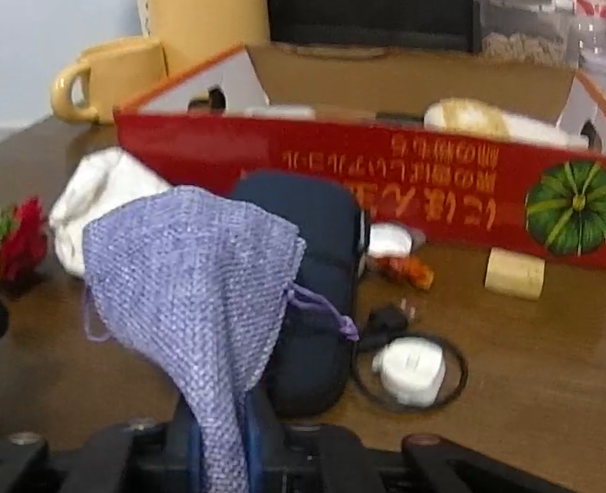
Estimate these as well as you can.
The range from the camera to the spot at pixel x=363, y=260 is 29 cm.
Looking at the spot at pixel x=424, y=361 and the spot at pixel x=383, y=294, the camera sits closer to the spot at pixel x=424, y=361.
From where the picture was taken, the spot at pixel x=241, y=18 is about 58 cm away.
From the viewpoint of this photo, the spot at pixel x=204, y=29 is 57 cm away.
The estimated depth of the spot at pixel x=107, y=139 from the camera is 51 cm.
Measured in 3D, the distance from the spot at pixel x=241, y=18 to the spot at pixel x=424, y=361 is 48 cm.
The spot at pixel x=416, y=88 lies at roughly 50 cm from the camera.
